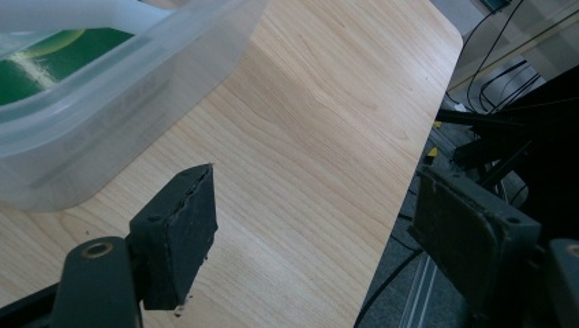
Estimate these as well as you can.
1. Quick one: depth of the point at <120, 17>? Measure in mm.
202
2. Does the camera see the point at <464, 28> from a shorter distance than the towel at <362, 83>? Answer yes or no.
towel not found
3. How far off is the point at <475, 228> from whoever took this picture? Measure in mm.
69
